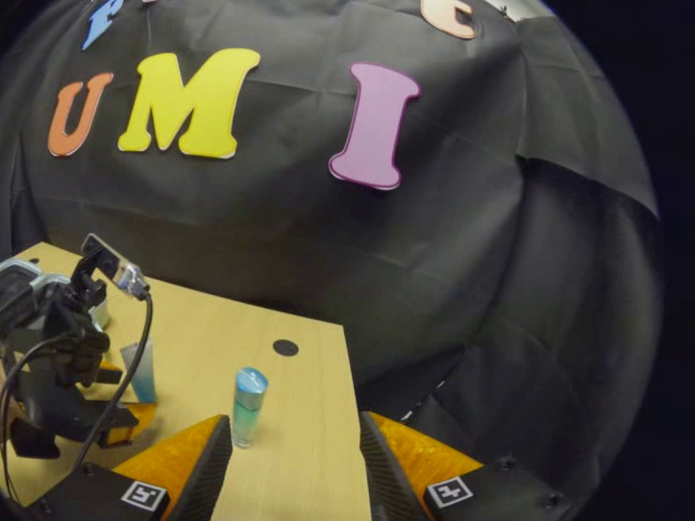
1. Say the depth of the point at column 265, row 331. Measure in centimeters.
~63.2 cm
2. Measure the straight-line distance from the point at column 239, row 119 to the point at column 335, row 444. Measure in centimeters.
~74.6 cm
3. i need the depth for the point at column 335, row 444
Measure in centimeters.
~39.2 cm
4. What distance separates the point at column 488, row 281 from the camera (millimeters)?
~805 mm
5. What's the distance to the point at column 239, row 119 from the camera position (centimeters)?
~57.9 cm
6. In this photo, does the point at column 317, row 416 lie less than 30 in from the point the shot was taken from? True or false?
true
